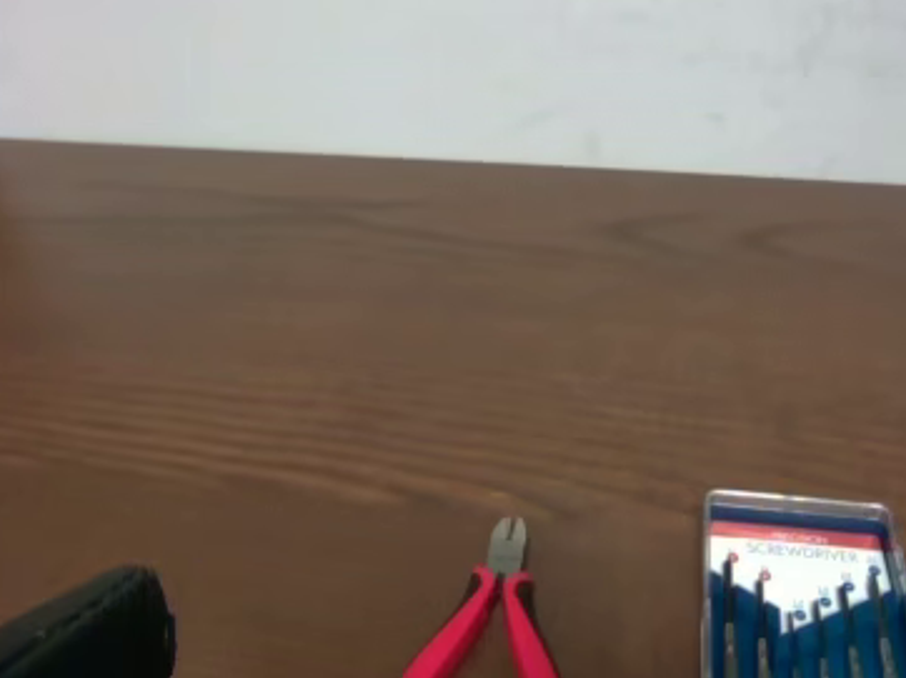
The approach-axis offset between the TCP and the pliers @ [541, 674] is 10.8 centimeters.
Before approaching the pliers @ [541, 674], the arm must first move 0.8 centimeters to the left and 13.5 centimeters down.
